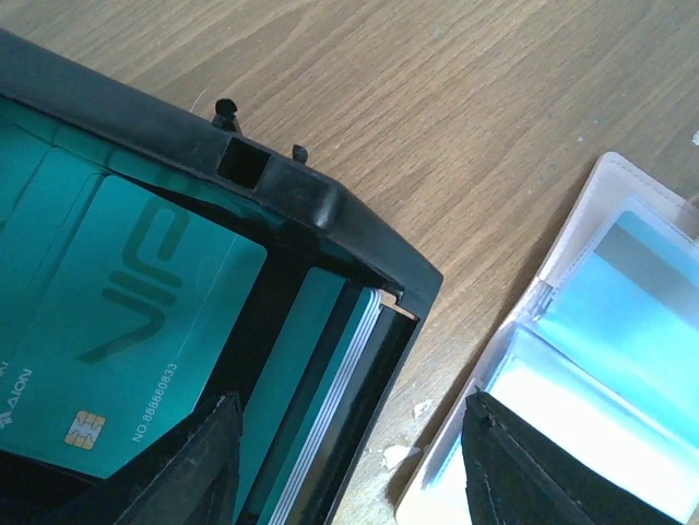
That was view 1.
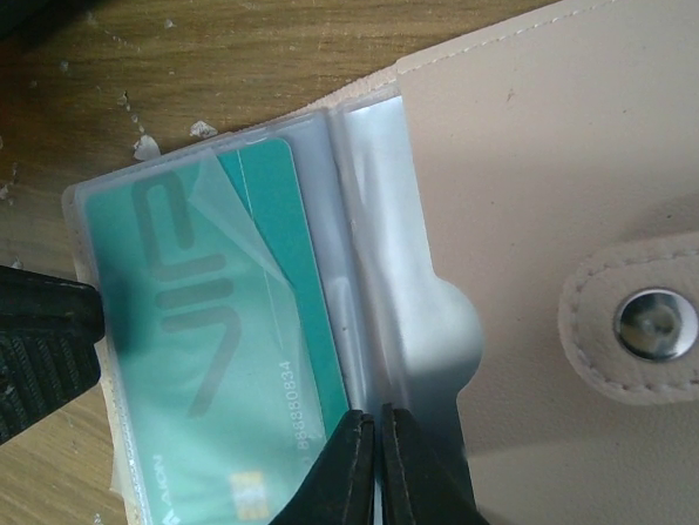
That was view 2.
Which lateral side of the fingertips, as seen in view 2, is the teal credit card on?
Left.
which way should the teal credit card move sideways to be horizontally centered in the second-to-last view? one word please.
Right.
